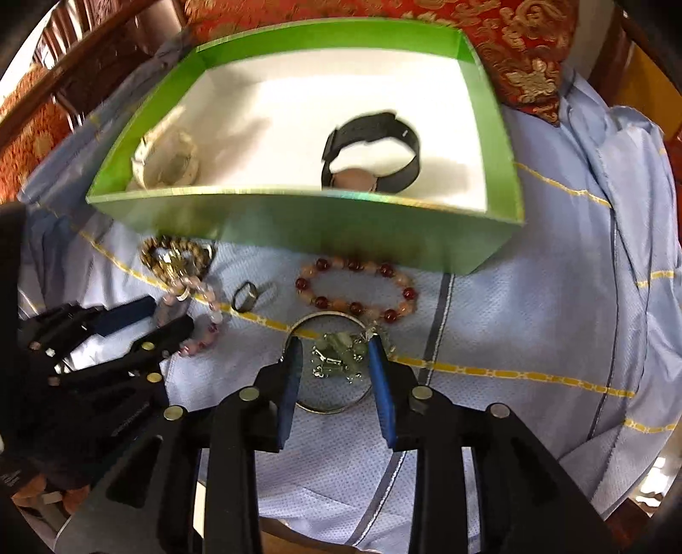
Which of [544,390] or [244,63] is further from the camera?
[244,63]

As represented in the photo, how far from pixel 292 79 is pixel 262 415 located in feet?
0.884

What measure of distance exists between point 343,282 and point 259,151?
0.121m

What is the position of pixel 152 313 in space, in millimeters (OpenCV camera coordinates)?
(-129, 24, 147)

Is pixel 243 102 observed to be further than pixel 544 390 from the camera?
Yes

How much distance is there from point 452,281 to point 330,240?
7.0 cm

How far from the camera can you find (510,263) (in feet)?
0.425

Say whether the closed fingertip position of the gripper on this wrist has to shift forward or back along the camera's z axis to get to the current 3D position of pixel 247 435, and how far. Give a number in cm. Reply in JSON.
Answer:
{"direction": "back", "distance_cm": 6.8}

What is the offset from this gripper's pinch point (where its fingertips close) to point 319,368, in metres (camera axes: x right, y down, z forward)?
(-0.011, 0.009, -0.003)

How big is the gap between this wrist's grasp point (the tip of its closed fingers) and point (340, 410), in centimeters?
3.2

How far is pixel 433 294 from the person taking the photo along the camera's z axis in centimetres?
13.4

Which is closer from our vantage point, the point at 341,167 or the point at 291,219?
the point at 291,219

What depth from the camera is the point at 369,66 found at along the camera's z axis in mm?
174

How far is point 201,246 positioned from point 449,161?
0.576 ft

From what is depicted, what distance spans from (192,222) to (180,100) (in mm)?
157

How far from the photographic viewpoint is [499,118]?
86mm

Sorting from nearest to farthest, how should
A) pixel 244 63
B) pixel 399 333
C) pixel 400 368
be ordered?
pixel 400 368
pixel 399 333
pixel 244 63

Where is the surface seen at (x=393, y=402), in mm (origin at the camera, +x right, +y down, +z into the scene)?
(17, 39, 76)

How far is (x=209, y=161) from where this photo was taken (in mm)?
181

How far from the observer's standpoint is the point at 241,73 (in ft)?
0.623

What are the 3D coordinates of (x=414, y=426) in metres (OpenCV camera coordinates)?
(0.022, 0.043, 0.065)

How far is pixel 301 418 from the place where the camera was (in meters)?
0.122

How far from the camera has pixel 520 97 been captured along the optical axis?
0.148 meters

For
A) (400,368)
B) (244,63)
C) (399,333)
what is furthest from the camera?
(244,63)

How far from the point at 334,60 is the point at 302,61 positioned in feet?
0.097

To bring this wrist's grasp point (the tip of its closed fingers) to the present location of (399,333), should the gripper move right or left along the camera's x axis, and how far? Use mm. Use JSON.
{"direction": "right", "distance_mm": 30}

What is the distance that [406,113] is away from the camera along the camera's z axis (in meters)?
0.167
